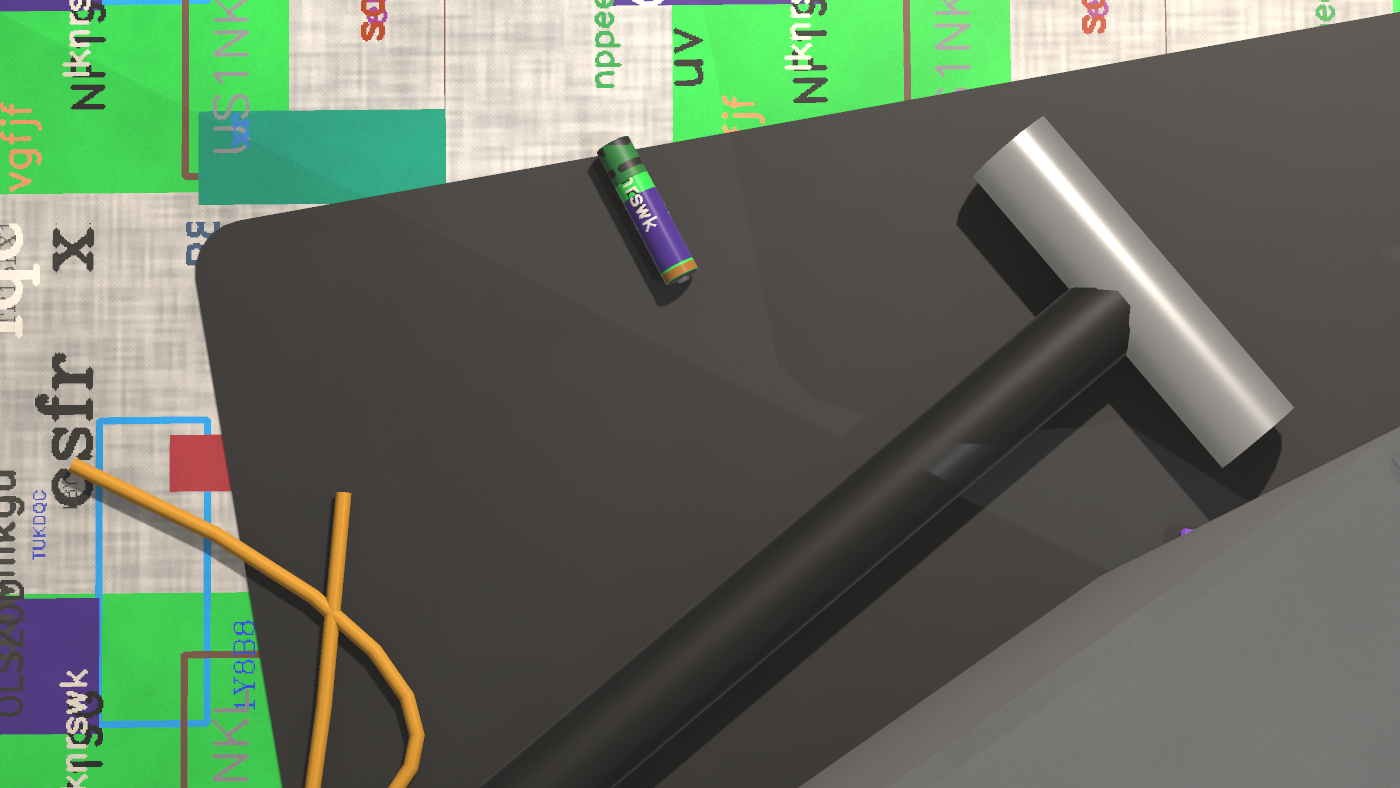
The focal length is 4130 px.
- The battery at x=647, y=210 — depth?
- roughly 119.0 cm
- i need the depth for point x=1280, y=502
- roughly 72.1 cm
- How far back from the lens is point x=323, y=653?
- roughly 118.5 cm
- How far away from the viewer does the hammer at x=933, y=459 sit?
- roughly 116.8 cm
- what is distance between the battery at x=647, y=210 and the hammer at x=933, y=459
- roughly 11.0 cm
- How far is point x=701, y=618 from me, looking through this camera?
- roughly 116.7 cm
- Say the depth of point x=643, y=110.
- roughly 120.4 cm
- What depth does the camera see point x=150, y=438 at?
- roughly 119.5 cm
